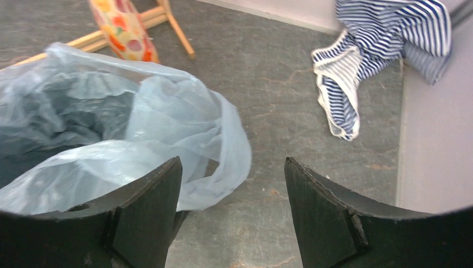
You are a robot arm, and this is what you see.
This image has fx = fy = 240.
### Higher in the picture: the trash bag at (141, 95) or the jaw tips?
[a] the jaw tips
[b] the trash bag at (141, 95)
b

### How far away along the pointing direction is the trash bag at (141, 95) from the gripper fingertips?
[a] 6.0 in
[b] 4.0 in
b

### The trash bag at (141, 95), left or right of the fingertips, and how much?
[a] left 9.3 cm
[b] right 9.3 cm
a

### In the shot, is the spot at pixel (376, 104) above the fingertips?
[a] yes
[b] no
a

